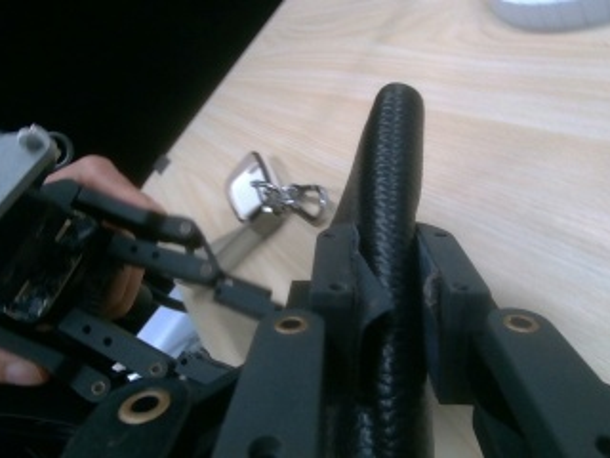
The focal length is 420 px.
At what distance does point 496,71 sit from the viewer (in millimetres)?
201

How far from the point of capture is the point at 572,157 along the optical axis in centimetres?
14.9

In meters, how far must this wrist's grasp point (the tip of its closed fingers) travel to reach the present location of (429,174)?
0.102

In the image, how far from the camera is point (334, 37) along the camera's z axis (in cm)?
36.8

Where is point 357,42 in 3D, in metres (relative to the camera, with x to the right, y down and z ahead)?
(0.043, -0.149, 0.330)

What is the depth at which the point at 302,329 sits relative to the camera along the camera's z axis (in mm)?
69

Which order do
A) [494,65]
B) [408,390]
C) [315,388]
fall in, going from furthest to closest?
[494,65] → [408,390] → [315,388]

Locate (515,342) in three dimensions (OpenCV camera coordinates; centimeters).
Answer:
(3.3, 1.8, 6.3)

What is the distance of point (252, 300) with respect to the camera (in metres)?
0.183

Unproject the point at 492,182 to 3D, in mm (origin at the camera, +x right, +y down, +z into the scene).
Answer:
(80, -20, 170)

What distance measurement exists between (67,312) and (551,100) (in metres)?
0.228

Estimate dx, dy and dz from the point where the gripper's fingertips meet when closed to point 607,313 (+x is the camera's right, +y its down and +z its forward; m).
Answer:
(0.072, 0.019, 0.005)

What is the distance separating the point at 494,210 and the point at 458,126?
0.058 meters

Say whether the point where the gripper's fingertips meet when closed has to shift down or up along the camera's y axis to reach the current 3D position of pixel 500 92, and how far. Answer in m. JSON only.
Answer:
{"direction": "up", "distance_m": 0.073}

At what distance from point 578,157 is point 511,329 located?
0.116 metres

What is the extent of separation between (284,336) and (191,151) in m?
0.435

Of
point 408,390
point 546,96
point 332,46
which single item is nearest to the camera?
point 408,390

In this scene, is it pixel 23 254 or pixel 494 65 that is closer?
pixel 23 254

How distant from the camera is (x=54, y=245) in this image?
0.187 meters

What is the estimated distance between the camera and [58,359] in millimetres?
174

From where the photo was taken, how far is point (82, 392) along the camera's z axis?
0.175 metres

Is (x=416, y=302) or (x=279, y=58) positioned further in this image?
(x=279, y=58)

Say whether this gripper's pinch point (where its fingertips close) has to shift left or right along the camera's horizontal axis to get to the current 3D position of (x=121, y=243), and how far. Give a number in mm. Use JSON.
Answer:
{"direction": "left", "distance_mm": 101}

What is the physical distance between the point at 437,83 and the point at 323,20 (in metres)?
0.224

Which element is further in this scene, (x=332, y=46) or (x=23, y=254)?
(x=332, y=46)

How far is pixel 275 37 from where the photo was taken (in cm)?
48.3

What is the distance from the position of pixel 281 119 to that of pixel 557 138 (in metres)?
0.238
